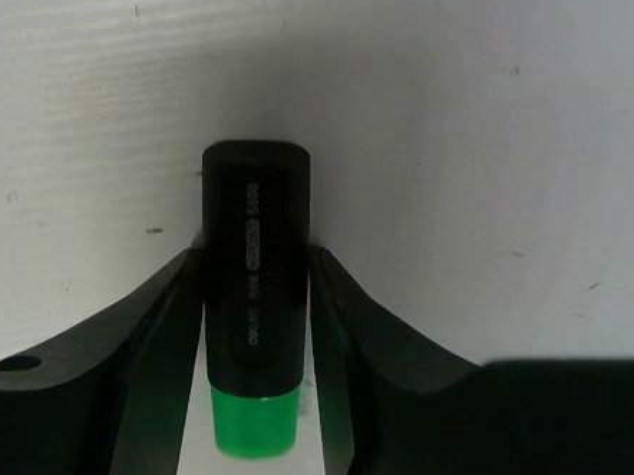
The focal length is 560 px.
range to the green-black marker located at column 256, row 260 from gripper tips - 0.6 inches
